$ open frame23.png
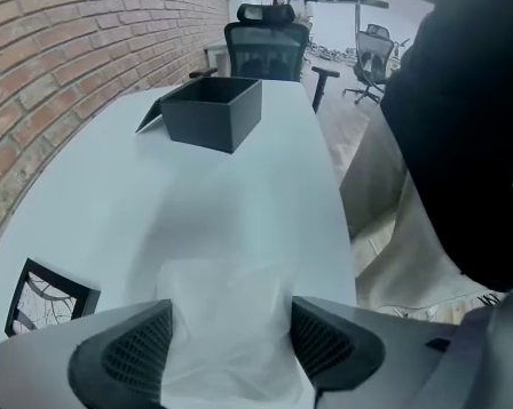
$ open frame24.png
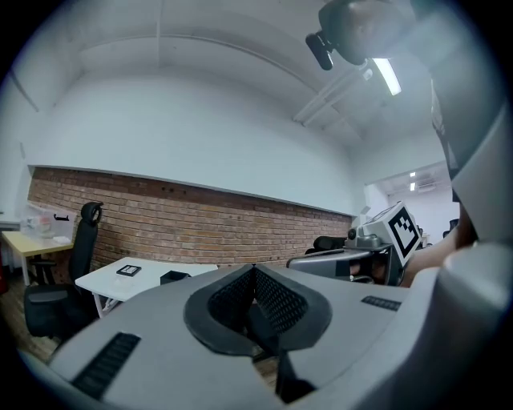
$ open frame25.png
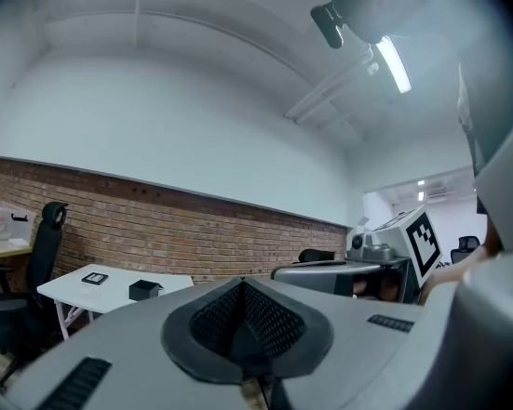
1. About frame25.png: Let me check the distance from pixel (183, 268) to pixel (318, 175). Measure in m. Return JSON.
{"answer_m": 1.953}
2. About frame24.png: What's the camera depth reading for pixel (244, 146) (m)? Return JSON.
{"answer_m": 1.141}
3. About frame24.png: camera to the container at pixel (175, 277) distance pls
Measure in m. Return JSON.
{"answer_m": 0.543}
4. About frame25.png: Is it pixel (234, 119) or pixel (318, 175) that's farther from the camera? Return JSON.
{"answer": "pixel (318, 175)"}
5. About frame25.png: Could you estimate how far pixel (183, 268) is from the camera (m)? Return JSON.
{"answer_m": 0.958}
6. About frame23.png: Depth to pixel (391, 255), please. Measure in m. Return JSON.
{"answer_m": 0.319}
